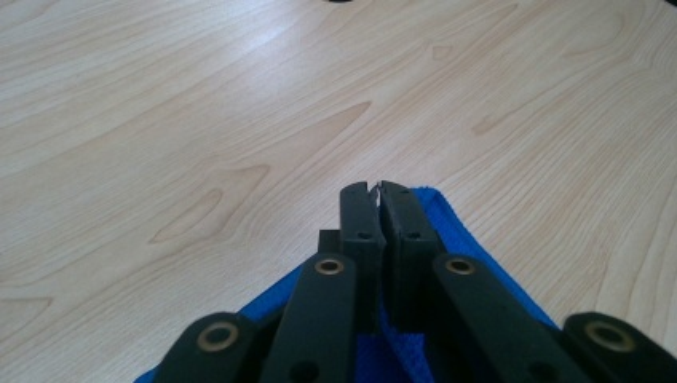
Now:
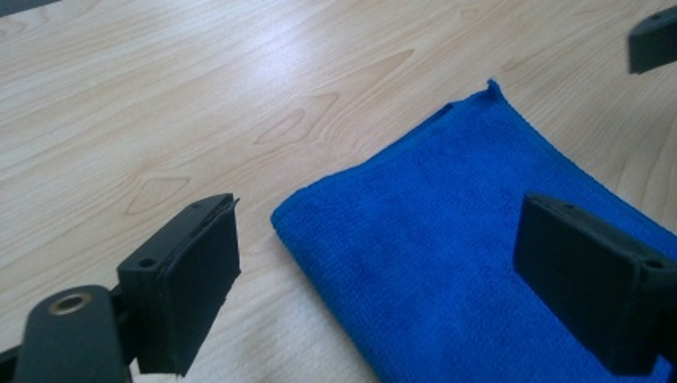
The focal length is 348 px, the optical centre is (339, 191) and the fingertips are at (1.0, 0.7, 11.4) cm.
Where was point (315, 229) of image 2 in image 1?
out of view
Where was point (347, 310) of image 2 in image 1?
out of view
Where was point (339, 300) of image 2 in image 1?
out of view
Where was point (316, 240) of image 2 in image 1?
out of view
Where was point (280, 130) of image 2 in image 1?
[186, 221]
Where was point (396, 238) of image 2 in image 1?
out of view
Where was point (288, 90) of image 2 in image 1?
[205, 160]
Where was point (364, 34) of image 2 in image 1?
[313, 78]
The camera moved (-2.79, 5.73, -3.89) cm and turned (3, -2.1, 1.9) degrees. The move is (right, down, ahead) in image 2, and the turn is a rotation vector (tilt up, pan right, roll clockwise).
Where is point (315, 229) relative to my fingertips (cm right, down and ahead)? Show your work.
Match in image 1: out of view, so can't triangulate
Depth ~ 14.4 cm
Right of the camera = (x - centre x) * depth / focal length = (315 - 339) * 14.4 / 348 = -1.0 cm
Down from the camera = (y - centre y) * depth / focal length = (229 - 191) * 14.4 / 348 = 1.6 cm
Offset = (right, down, depth) - fingertips = (-1.0, 1.6, 14.4) - (1.0, 0.7, 11.4) = (-2.0, 0.9, 3.0) cm
Between the fingers? no
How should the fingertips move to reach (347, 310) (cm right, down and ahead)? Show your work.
Match in image 1: out of view, so can't triangulate
Depth ~ 13.4 cm
Right of the camera = (x - centre x) * depth / focal length = (347 - 339) * 13.4 / 348 = 0.3 cm
Down from the camera = (y - centre y) * depth / focal length = (310 - 191) * 13.4 / 348 = 4.6 cm
Offset = (right, down, depth) - fingertips = (0.3, 4.6, 13.4) - (1.0, 0.7, 11.4) = (-0.7, 3.9, 2.0) cm
Between the fingers? no
